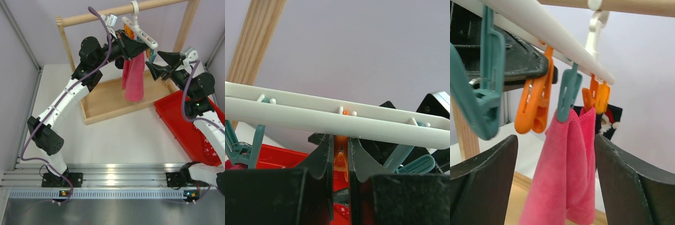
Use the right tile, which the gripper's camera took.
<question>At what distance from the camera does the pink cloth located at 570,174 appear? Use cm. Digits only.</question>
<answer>25.5</answer>
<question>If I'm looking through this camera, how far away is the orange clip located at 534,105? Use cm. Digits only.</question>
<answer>13.3</answer>
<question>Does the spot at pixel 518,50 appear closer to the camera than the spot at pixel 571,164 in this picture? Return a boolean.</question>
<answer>true</answer>
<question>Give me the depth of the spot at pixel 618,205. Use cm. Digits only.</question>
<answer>9.3</answer>
